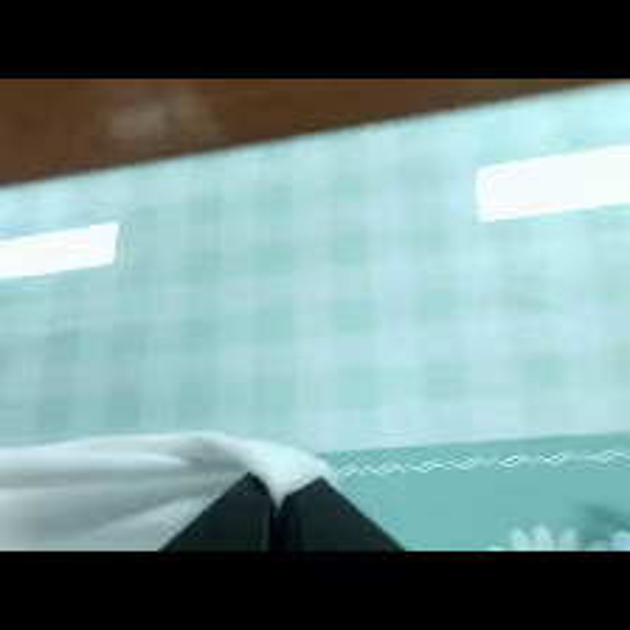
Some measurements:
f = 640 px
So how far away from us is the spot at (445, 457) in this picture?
~54.9 cm
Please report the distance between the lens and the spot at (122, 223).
~73.4 cm
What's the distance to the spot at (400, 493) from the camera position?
~54.6 cm
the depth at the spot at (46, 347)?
~69.2 cm
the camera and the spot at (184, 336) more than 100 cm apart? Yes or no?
no
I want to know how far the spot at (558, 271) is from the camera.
~59.1 cm
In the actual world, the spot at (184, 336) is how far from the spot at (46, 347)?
~15.8 cm
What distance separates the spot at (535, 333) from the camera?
~57.4 cm
